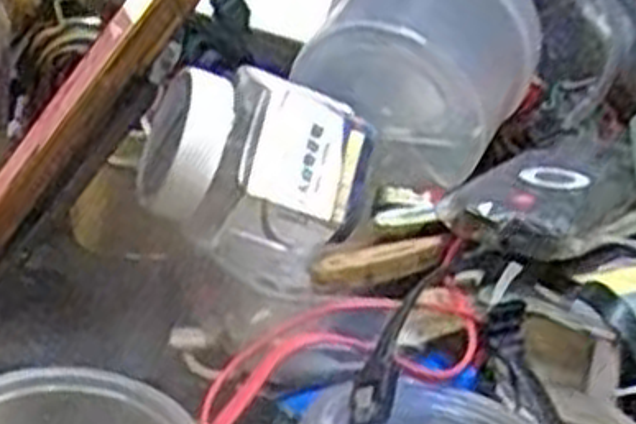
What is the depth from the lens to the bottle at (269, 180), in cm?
43.1
